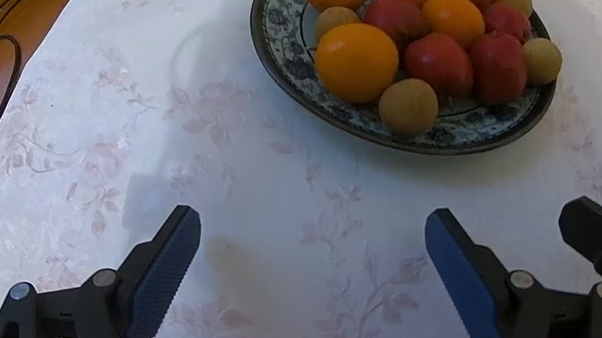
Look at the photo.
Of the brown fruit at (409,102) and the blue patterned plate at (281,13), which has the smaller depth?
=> The brown fruit
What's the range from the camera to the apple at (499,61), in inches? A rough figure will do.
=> 5 inches
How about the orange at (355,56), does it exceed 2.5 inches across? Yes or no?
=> No
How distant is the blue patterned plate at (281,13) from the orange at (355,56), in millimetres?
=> 70 millimetres
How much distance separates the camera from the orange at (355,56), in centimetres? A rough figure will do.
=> 13 centimetres
